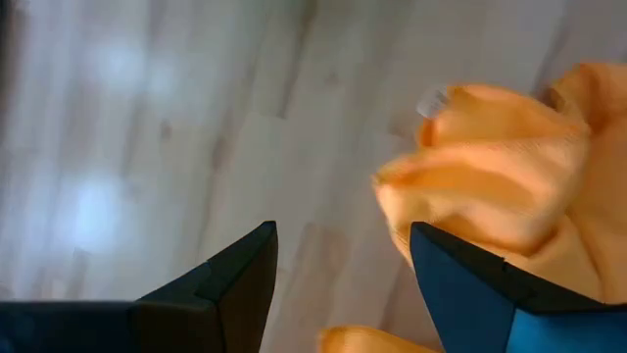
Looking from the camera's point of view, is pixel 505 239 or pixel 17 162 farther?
pixel 17 162

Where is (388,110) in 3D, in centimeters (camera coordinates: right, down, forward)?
(5.8, -5.6, 25.6)

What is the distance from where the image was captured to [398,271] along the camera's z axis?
0.848 feet

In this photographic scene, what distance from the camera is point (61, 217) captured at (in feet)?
1.255

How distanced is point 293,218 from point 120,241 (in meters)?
0.213

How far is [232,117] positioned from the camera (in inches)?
11.83

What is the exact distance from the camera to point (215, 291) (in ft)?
0.201

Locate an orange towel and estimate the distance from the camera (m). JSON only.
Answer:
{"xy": [500, 197], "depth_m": 0.187}

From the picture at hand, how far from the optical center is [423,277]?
0.312 ft

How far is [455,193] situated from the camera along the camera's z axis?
201mm

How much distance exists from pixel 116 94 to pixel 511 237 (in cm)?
39.3

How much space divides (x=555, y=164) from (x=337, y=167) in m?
0.150

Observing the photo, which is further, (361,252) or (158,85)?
(158,85)

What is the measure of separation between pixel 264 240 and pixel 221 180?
0.232 m

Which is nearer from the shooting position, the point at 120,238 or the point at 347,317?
the point at 347,317

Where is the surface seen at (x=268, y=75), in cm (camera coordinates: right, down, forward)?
(-4.3, -9.5, 28.7)

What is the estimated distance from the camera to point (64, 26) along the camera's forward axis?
1.196ft

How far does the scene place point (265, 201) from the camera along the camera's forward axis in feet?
0.962
